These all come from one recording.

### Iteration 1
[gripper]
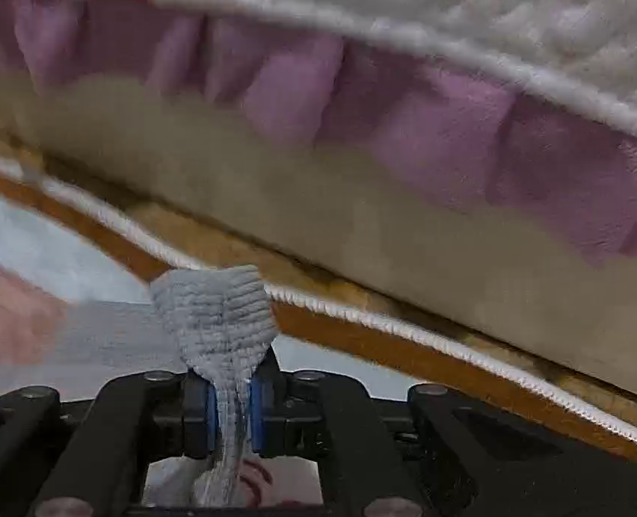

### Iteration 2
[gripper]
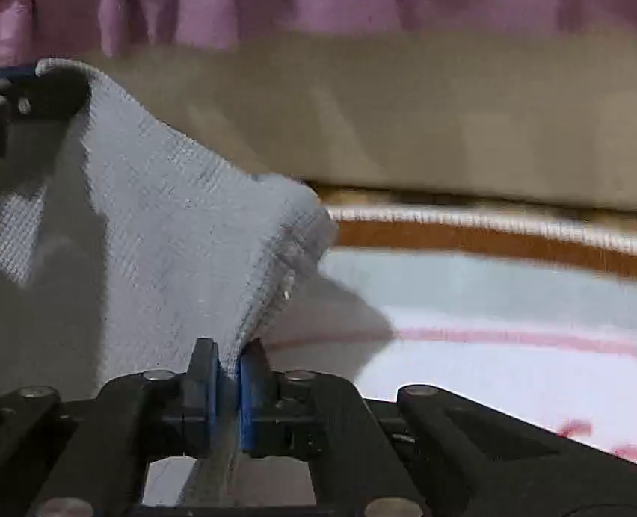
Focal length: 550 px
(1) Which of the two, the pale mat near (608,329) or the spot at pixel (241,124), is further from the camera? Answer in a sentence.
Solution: The spot at pixel (241,124), it's more distant.
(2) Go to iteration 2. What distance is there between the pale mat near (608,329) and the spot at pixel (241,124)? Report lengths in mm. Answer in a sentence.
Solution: The distance is about 185 mm.
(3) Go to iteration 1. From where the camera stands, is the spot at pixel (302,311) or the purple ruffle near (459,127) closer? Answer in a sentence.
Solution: It looks like the purple ruffle near (459,127) is nearer.
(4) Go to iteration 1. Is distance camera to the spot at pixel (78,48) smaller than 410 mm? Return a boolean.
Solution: true
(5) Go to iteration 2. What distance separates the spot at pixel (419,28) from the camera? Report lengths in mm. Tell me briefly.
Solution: Close to 183 mm.
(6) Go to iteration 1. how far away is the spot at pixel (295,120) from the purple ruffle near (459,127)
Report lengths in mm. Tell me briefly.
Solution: approx 64 mm
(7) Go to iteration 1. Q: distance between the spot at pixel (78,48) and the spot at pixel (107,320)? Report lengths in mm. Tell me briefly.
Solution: ~132 mm
